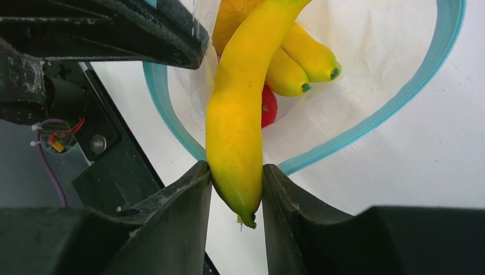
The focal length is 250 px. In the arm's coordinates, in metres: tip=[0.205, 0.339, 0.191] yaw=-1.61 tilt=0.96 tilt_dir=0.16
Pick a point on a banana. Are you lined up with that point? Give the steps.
Banana: pixel (238, 131)
Where the gripper would land, going straight down: (236, 166)
Offset right in the image ≈ 0.005 m
Offset up in the image ≈ 0.020 m
Image right, in the arm's axes = (cos(yaw), sin(yaw)) = (cos(-1.61), sin(-1.61)) = (-0.039, -0.999)
Image up, in the arm's axes = (-sin(yaw), cos(yaw)) = (0.999, -0.039)
Move = offset right × image right + offset up × image up = 0.005 × (-0.039, -0.999) + 0.020 × (0.999, -0.039) = (0.020, -0.006) m
New position = tip + move = (0.205, 0.339) + (0.020, -0.006) = (0.225, 0.333) m
Distance to move = √(0.020² + (-0.006)²) = 0.021 m
Lined up (within 0.02 m)? 0.021 ≥ 0.02, so no
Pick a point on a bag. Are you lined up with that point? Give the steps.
Bag: pixel (355, 86)
Where the gripper would land, going straight down: (236, 166)
Offset right in the image ≈ 0.100 m
Offset up in the image ≈ 0.089 m
Image right, in the arm's axes = (cos(yaw), sin(yaw)) = (cos(-1.61), sin(-1.61)) = (-0.039, -0.999)
Image up, in the arm's axes = (-sin(yaw), cos(yaw)) = (0.999, -0.039)
Move = offset right × image right + offset up × image up = 0.100 × (-0.039, -0.999) + 0.089 × (0.999, -0.039) = (0.085, -0.103) m
New position = tip + move = (0.205, 0.339) + (0.085, -0.103) = (0.290, 0.236) m
Distance to move = √(0.085² + (-0.103)²) = 0.134 m
Lined up (within 0.02 m)? 0.134 ≥ 0.02, so no
